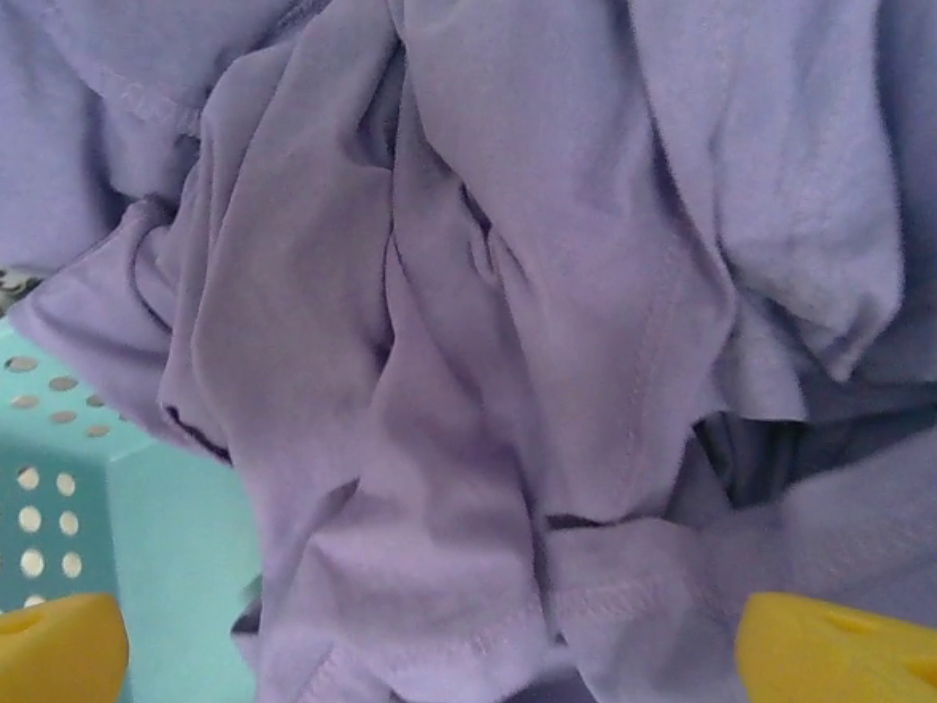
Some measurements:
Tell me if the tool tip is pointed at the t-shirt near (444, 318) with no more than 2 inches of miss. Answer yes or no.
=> yes
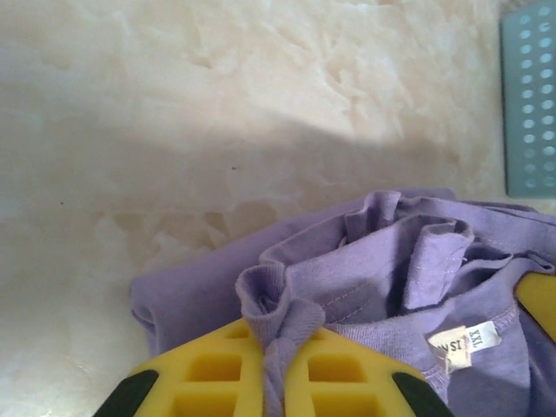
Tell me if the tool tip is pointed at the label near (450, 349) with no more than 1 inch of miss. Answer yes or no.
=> no
